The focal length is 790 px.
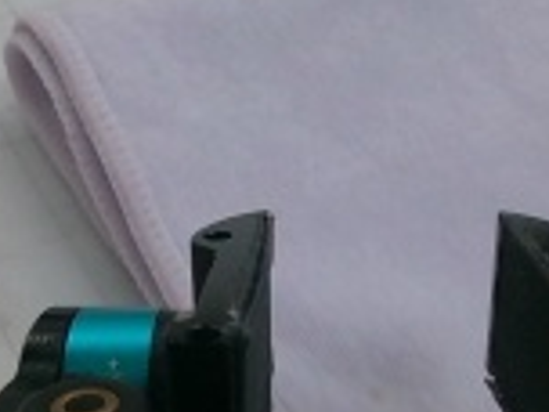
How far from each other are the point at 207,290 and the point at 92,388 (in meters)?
0.017

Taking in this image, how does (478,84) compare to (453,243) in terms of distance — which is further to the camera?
(478,84)

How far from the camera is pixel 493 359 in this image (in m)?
0.112

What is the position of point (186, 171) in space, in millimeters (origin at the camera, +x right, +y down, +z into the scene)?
(-19, -7, 175)

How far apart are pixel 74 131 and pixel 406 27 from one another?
106 millimetres

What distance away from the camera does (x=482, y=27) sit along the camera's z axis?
245 millimetres

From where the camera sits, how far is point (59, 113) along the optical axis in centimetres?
17.7

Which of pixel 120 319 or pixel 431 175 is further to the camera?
pixel 431 175

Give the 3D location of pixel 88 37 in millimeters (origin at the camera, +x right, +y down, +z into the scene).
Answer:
(-43, -39, 188)

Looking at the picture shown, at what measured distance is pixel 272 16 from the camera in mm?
214

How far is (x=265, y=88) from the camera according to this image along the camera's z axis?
200mm

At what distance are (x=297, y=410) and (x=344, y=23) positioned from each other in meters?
0.121

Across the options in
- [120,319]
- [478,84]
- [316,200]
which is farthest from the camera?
[478,84]

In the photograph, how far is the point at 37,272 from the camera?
0.535 feet

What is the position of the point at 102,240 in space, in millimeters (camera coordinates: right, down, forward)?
(-37, 8, 172)

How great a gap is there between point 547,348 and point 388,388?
0.074 m

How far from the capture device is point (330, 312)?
16.5 cm

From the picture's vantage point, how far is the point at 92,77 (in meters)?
0.178

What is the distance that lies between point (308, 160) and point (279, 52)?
1.40 inches

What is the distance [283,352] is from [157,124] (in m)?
0.062

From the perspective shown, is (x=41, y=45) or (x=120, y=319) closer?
(x=120, y=319)

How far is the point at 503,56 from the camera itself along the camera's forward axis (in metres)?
0.242

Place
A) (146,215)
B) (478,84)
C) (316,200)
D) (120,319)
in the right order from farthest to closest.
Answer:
(478,84) → (316,200) → (146,215) → (120,319)
